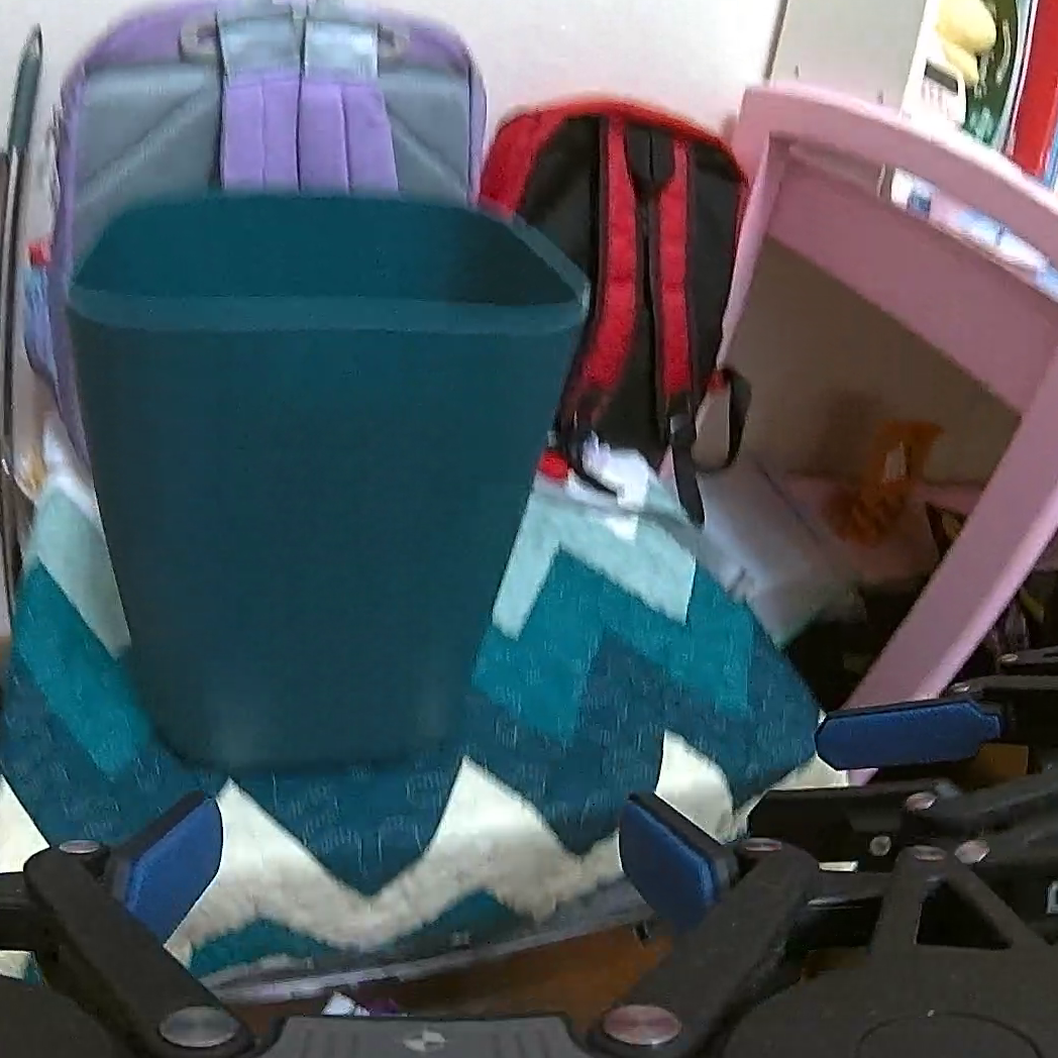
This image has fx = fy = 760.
Compared to the red-and-black backpack @ (623, 254), does the dark teal waste bin @ (320, 477) lie to the left or the right in this wrist-camera image? Answer in JSON. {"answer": "left"}
If a person carried the dark teal waste bin @ (320, 477) to the red-and-black backpack @ (623, 254), would they be moving it farther from the camera or closer to the camera? Answer in JSON. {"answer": "farther"}
Measured from the camera, is the purple backpack @ (290, 123) closer or farther than the red-and-black backpack @ (623, 254)? Answer in JSON. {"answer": "closer"}
Is the dark teal waste bin @ (320, 477) thinner than 40 centimetres in width? Answer in JSON. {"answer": true}
